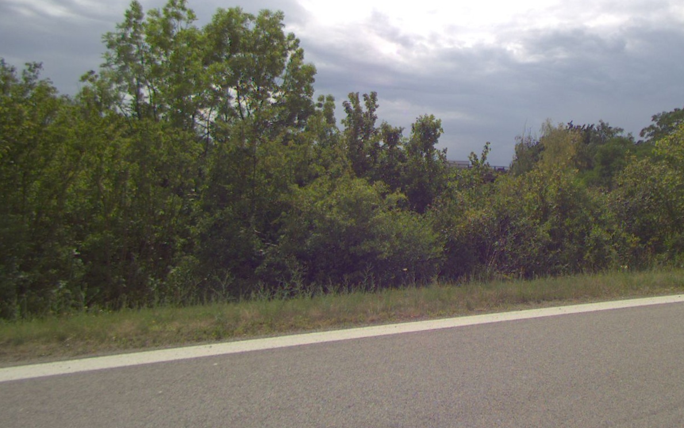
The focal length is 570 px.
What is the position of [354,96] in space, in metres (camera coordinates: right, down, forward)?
(0.43, -3.78, 18.88)

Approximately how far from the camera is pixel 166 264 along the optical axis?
40.4ft

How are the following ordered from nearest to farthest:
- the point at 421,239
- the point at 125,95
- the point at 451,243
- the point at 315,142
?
the point at 421,239
the point at 451,243
the point at 315,142
the point at 125,95

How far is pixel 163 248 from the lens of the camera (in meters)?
12.0

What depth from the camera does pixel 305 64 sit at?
18034 mm

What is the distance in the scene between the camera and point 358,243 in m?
11.2

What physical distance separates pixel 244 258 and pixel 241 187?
155cm

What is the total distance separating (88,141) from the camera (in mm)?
9783

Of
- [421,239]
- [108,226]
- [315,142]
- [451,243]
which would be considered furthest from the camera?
[315,142]

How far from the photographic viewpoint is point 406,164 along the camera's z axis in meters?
15.8

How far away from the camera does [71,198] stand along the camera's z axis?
11.3 meters

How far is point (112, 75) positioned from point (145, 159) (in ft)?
22.0

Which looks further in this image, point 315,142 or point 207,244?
point 315,142

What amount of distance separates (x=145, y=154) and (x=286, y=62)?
8.95 m

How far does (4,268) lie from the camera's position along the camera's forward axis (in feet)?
32.5

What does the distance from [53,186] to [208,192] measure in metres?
4.74

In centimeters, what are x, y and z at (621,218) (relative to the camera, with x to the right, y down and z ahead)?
(736, 14, 1414)

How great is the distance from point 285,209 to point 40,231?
4799 millimetres

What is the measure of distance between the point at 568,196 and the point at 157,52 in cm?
1343

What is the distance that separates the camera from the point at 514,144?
238ft

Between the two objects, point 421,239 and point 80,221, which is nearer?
point 80,221

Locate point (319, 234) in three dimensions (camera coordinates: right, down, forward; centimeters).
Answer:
(-43, 39, 1175)

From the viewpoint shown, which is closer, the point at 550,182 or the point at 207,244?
the point at 207,244
